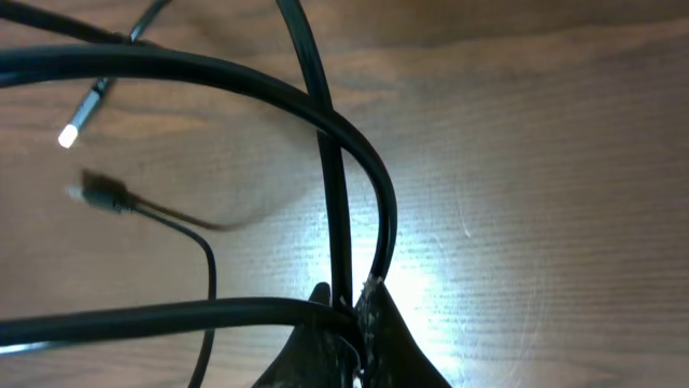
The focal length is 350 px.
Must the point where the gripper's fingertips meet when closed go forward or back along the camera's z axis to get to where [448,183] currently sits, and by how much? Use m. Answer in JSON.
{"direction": "forward", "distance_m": 0.093}

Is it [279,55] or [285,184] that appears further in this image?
[285,184]

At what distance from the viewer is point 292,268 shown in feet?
0.73

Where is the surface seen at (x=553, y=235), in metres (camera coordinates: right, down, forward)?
(0.114, 0.023, 0.186)

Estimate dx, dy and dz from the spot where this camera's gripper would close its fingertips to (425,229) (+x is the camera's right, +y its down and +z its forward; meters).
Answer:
(0.048, -0.014, 0.103)

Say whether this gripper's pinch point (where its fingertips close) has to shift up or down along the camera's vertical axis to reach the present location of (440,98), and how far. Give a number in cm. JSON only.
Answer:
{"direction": "up", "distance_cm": 8.2}

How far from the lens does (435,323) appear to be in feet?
0.70

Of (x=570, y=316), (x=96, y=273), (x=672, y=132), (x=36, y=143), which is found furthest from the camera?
(x=96, y=273)

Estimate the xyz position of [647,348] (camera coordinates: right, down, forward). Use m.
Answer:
(0.173, 0.088, 0.195)

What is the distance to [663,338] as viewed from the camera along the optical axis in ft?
0.63

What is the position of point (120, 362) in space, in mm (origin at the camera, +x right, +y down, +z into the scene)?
(-176, 136, 276)

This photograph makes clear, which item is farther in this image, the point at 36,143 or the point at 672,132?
the point at 36,143

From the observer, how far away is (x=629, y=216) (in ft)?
0.58

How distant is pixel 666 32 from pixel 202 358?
329mm

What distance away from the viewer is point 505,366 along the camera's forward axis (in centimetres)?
21.5

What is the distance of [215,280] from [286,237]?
0.206ft

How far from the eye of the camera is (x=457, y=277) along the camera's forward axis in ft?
0.67

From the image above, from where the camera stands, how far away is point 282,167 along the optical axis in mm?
202

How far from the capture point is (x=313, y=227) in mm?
210

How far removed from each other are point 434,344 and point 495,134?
0.439 ft

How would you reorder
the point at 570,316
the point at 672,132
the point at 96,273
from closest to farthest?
1. the point at 672,132
2. the point at 570,316
3. the point at 96,273

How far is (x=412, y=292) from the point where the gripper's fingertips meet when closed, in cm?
12.7

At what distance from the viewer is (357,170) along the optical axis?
0.639 feet

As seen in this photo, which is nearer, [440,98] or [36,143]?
[440,98]

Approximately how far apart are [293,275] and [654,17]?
0.729 feet

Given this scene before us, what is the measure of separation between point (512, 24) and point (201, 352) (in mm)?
285

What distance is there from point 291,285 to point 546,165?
0.532 feet
